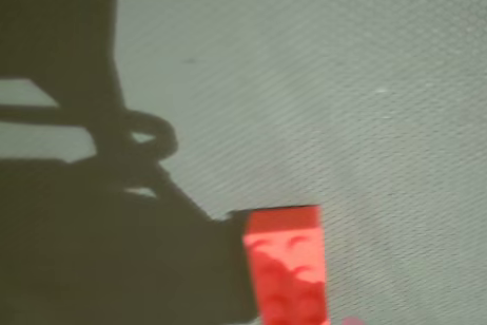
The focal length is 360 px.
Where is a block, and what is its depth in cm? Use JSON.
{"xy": [284, 241], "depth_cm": 7.6}
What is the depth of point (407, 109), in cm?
7.4
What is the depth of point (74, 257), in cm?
8.9
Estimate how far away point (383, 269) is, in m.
0.092
